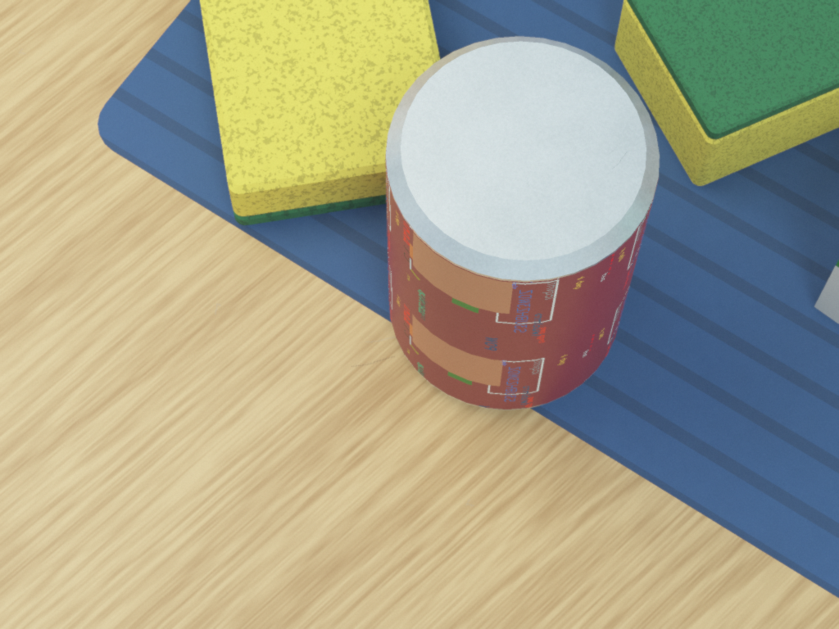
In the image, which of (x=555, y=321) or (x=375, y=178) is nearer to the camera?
(x=555, y=321)

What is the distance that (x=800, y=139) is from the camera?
624mm

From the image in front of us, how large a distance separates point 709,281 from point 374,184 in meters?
0.113

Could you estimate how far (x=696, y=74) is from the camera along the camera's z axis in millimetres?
594

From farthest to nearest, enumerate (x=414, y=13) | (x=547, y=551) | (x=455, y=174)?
(x=414, y=13) → (x=547, y=551) → (x=455, y=174)

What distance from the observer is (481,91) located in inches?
20.15

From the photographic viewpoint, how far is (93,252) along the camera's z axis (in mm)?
613

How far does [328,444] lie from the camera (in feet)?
1.932

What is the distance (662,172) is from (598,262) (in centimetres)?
13.6

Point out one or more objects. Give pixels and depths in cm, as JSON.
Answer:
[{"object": "can", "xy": [514, 218], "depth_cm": 49.7}]

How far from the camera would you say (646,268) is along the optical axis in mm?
612

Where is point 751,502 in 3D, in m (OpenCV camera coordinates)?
(0.103, 0.058, 0.582)

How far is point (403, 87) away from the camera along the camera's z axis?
60.7 cm

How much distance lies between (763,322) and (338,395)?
138 millimetres

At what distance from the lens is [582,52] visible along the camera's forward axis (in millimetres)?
520

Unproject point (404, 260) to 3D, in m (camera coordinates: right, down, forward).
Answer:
(-0.004, -0.015, 0.527)

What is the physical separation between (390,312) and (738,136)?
0.124 meters

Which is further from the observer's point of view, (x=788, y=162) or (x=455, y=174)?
(x=788, y=162)
